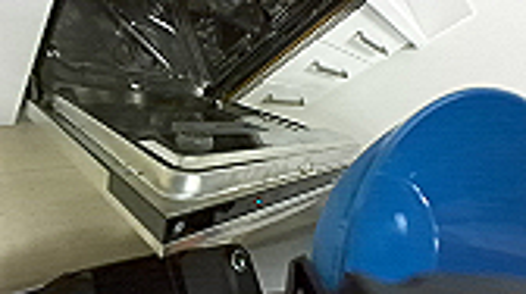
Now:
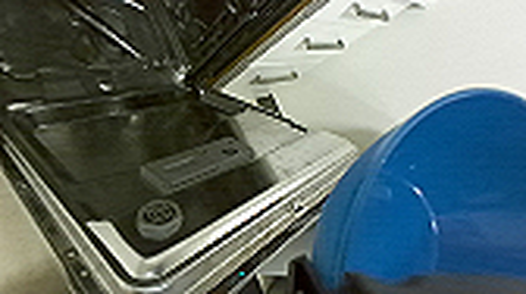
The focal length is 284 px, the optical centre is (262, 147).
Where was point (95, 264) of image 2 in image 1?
[133, 163]
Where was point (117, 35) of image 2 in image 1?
[153, 47]
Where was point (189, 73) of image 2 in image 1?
[208, 87]
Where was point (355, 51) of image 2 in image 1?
[357, 84]
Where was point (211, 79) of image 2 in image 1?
[228, 93]
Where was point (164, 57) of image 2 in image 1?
[187, 72]
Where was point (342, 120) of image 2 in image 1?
[345, 146]
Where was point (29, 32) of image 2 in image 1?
[81, 33]
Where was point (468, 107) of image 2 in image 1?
on the gripper
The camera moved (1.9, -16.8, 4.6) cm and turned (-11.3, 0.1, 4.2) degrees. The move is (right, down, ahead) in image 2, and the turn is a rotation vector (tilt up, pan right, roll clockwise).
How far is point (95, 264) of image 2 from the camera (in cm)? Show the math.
In image 1: (133, 163)
Lens distortion: small
Corrected for the turn = (133, 163) rotated by (11.3, -0.1, -4.2) degrees = (131, 116)
Parallax in y = 116 - 264 = -148 px
Pixels from centre = 116 - 147 = -31 px
Depth = (focal length * move down - pixels from centre * move ahead) / parallax = (284 * (-16.8) - (-31) * 4.6) / (-148) = (-4771.2 - (-142.6)) / (-148) = -4628.6 / (-148) = 31.3 cm
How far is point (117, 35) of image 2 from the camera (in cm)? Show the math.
In image 1: (153, 47)
Lens distortion: small
Corrected for the turn = (153, 47) rotated by (11.3, -0.1, -4.2) degrees = (132, -12)
Parallax in y = -12 - 35 = -47 px
Pixels from centre = -12 - 147 = -159 px
Depth = (focal length * move down - pixels from centre * move ahead) / parallax = (284 * (-16.8) - (-159) * 4.6) / (-47) = (-4771.2 - (-731.4)) / (-47) = -4039.8 / (-47) = 86.0 cm
